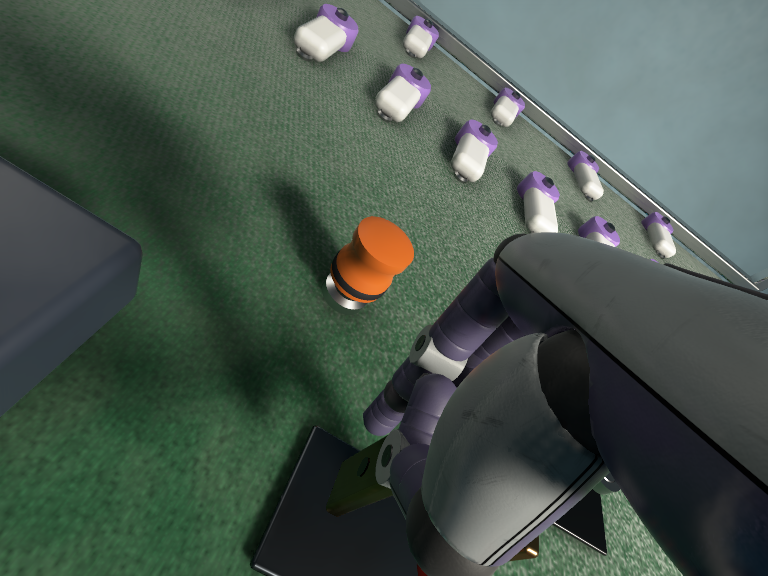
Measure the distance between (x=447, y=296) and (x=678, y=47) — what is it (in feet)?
5.990

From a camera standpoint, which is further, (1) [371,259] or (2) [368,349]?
(2) [368,349]

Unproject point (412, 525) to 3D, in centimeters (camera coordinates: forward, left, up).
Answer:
(9.9, -0.7, -5.9)

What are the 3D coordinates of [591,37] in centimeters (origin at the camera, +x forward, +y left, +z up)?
(162.6, -84.6, 102.1)

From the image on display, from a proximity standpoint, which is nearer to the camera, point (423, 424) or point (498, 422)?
point (498, 422)

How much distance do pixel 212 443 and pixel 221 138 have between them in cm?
30.5

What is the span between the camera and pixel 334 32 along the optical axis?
2.082ft

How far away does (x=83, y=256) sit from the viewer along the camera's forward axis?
19.2 centimetres

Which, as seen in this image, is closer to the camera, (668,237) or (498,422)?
(498,422)

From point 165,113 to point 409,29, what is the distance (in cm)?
74.6

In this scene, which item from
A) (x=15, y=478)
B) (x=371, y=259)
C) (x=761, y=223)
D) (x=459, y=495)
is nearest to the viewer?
(x=459, y=495)

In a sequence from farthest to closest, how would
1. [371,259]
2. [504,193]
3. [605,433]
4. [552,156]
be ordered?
[552,156] → [504,193] → [371,259] → [605,433]

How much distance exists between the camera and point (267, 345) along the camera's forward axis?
1.010ft

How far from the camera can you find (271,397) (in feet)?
0.940

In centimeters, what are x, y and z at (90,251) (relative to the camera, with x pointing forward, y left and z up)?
(19.5, 14.4, 1.8)

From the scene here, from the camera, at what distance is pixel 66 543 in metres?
0.194

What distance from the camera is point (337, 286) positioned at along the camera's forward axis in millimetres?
336

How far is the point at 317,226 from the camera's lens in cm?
41.2

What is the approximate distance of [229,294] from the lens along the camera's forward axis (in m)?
0.316

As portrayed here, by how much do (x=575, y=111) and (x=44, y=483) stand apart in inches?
83.30

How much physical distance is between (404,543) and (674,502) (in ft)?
0.857

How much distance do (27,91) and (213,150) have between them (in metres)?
0.142

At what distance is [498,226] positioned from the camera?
626 millimetres
